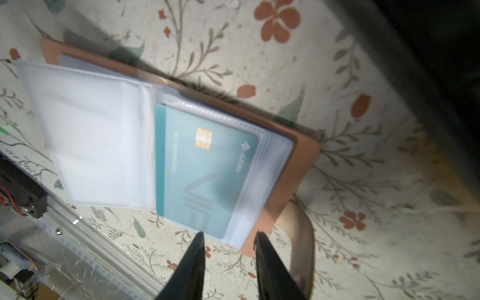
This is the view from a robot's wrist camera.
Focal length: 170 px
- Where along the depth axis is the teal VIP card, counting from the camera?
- 0.094 metres
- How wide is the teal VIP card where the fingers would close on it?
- 0.054 metres
